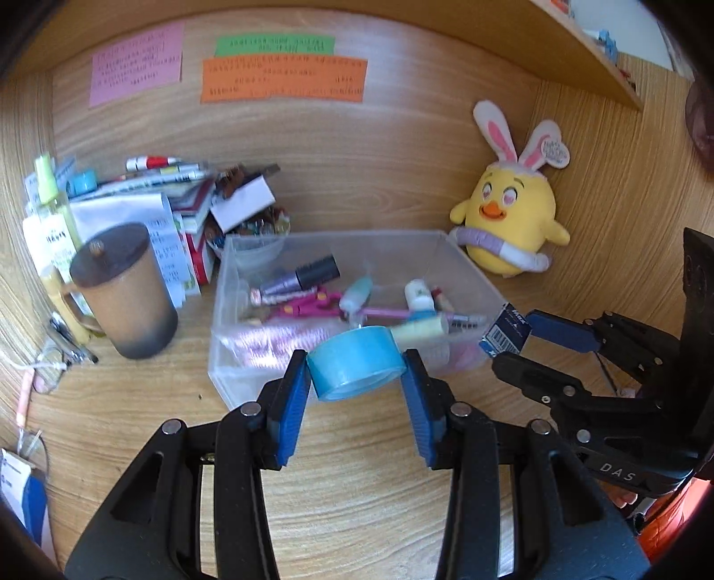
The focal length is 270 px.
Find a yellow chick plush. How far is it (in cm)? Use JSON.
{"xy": [509, 212], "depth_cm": 33.0}
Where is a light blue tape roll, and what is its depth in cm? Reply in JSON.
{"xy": [358, 361], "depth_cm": 9.5}
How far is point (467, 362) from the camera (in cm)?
24.6
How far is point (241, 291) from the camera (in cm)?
28.0
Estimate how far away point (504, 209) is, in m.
0.33
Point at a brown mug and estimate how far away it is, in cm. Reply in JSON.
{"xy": [127, 295], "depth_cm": 16.8}
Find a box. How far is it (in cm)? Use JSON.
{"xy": [395, 256], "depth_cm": 33.1}
